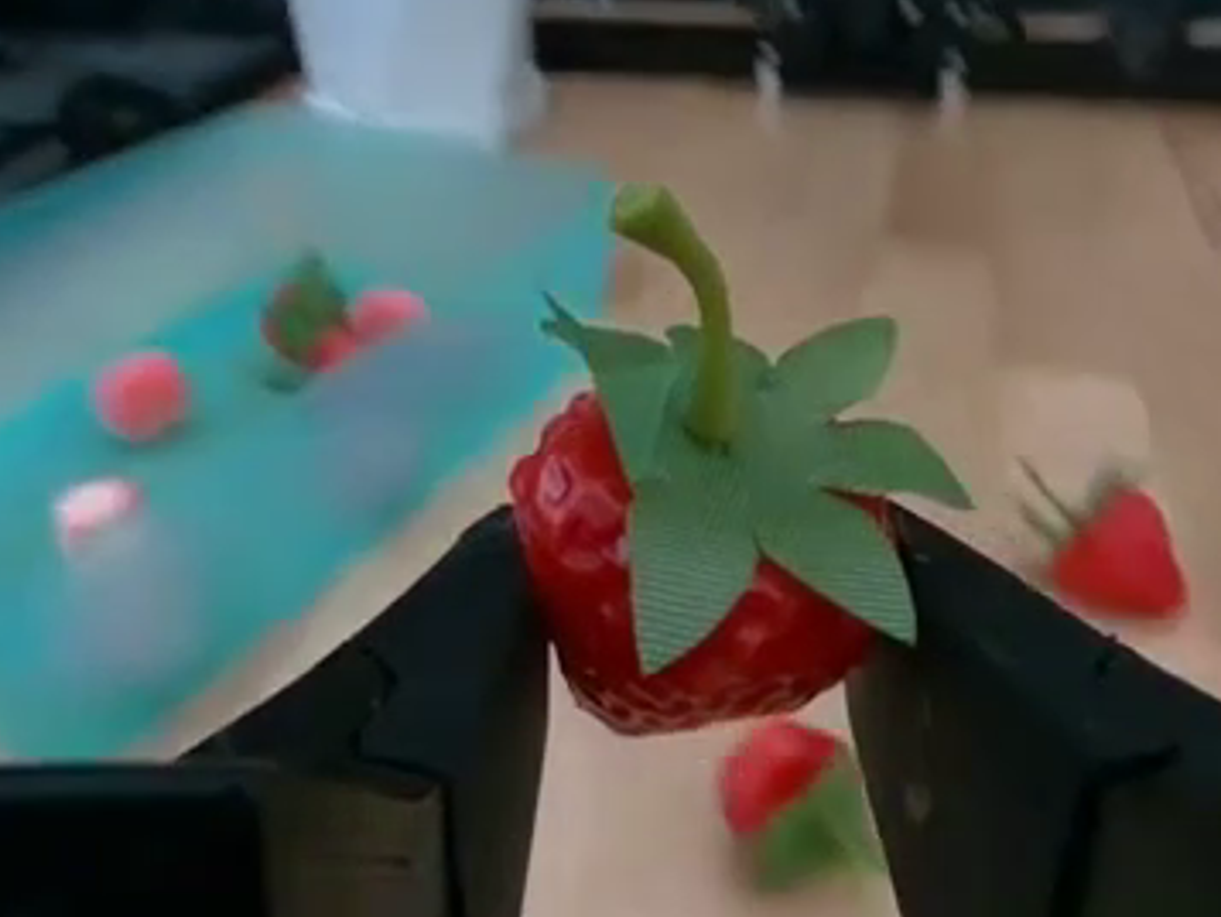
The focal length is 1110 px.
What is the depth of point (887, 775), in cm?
8.9
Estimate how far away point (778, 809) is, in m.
0.226
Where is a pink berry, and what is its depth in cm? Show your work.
Pixel: (145, 391)
Endpoints: (102, 422), (179, 371)
Size in the image = √((179 - 102)² + (422 - 371)²) = 92 px
Real size ≈ 3.0 cm
Distance = focal length × real size / size in the image = 1110 × 3.0 / 92 = 36.2 cm
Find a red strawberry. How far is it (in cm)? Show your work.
Pixel: (1116, 569)
Endpoints: (1055, 555), (1164, 527)
Size in the image = √((1164 - 1055)² + (555 - 527)²) = 113 px
Real size ≈ 2.8 cm
Distance = focal length × real size / size in the image = 1110 × 2.8 / 113 = 27.5 cm
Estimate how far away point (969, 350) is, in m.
0.420
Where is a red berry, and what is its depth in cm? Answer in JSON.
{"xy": [788, 644], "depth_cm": 8.1}
